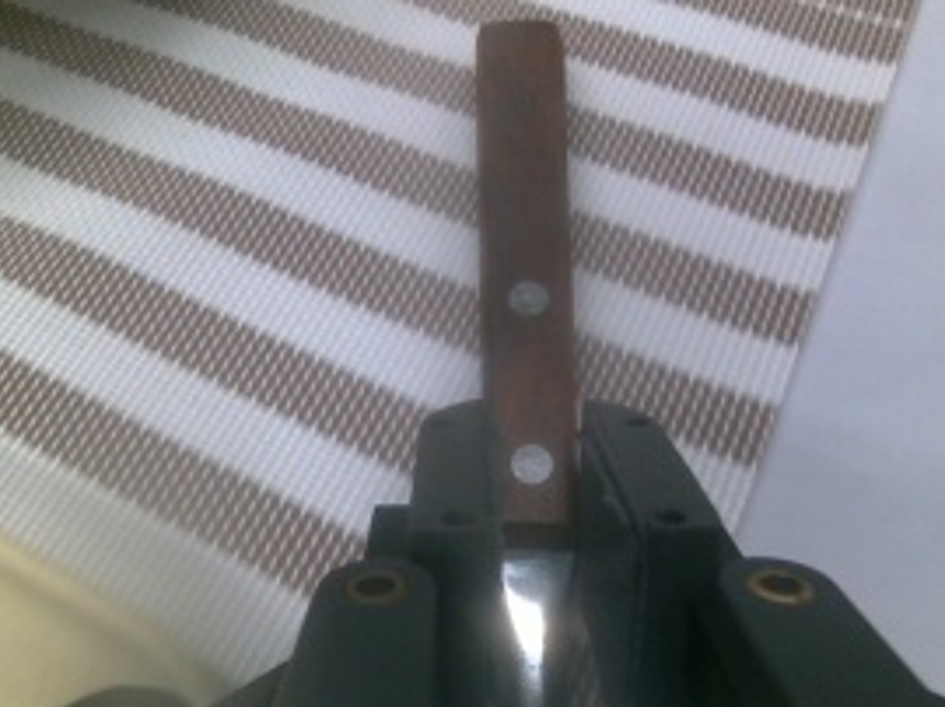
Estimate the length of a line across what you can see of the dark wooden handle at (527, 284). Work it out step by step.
Actual size ~ 1.2 cm
Endpoints: (481, 287), (568, 283)
Size in the image = sqrt((568 - 481)**2 + (287 - 283)**2) = 87 px
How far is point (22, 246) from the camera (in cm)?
13.4
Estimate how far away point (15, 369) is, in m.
0.125
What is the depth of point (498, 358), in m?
0.095
